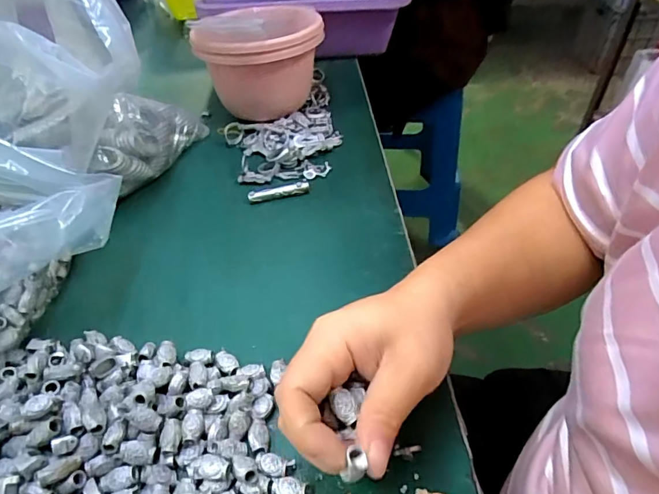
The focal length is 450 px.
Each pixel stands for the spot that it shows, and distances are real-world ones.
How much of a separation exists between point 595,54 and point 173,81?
2075mm

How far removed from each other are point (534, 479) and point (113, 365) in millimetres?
294

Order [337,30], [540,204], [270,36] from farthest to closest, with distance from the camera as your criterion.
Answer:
[337,30] > [270,36] > [540,204]

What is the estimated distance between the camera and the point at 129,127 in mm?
440

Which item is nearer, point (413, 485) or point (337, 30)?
point (413, 485)

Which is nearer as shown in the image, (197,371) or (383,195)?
(197,371)

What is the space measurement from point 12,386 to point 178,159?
0.993 ft

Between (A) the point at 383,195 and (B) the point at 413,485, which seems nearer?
(B) the point at 413,485

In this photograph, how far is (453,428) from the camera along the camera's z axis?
0.272 metres

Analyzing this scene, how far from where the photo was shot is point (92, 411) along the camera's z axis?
0.246 metres

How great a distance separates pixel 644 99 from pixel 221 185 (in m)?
0.355

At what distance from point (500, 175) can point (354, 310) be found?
67.01 inches

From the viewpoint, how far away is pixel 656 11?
1794 millimetres

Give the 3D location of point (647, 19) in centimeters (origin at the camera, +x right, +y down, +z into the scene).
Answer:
(118.2, -84.4, 181.0)

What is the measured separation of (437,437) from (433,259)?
4.21 inches

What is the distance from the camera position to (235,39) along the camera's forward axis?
46.9cm

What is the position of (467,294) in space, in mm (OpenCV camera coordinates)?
(79, 28, 266)

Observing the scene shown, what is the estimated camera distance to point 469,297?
27.0 centimetres

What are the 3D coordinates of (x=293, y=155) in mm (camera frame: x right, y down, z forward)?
(-39, -96, 485)

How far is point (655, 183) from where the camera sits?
0.773 feet

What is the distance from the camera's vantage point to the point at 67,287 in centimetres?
36.7

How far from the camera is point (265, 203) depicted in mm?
445

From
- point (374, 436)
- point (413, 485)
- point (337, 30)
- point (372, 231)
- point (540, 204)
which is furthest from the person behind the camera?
point (337, 30)
